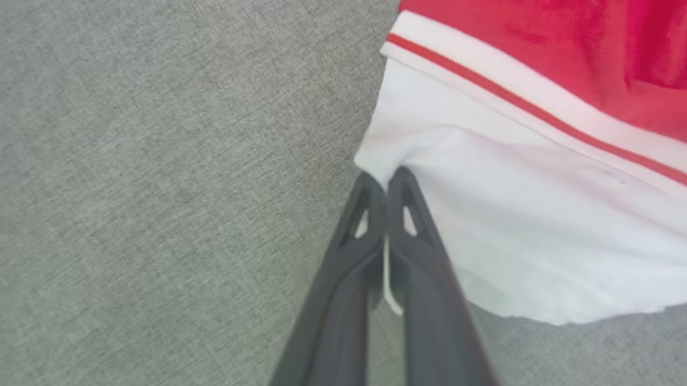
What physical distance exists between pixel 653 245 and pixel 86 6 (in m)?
0.222

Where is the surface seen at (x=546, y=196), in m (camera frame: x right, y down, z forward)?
(0.061, 0.001, 0.120)

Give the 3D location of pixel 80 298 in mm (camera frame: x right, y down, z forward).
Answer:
(-92, 37, 164)

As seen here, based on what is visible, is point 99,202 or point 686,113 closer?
point 686,113

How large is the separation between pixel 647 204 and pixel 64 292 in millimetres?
198

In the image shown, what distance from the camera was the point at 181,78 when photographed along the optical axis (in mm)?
163

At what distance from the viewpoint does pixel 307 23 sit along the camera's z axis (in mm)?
158

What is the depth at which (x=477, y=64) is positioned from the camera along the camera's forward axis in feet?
0.439

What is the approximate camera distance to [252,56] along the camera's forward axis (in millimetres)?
160

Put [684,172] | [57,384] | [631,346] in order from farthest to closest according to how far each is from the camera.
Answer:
[57,384] → [631,346] → [684,172]

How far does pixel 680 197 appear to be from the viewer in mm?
112

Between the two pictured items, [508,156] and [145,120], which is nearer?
[508,156]

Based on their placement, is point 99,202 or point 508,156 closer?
point 508,156

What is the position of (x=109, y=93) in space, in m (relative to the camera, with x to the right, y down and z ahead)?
(-0.088, -0.038, 0.167)

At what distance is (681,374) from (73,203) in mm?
231

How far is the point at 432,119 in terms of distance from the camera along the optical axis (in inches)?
5.26

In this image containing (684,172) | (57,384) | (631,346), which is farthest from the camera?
(57,384)

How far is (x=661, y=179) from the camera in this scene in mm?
114

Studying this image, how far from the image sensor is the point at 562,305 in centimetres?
13.0

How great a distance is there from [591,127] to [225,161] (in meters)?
0.127

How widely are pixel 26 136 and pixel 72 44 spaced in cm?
3.9

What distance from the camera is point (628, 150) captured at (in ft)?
0.395

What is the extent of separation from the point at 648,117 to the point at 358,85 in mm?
100
